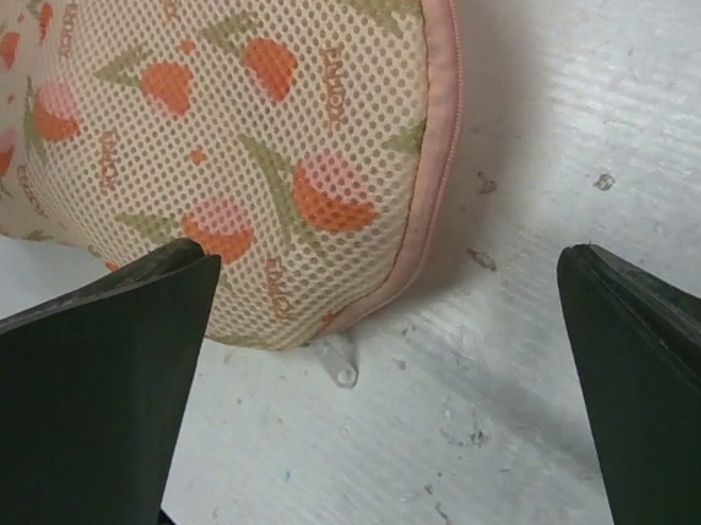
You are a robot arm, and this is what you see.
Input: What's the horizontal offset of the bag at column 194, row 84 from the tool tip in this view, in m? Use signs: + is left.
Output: +0.064
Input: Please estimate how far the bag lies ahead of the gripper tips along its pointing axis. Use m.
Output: 0.075
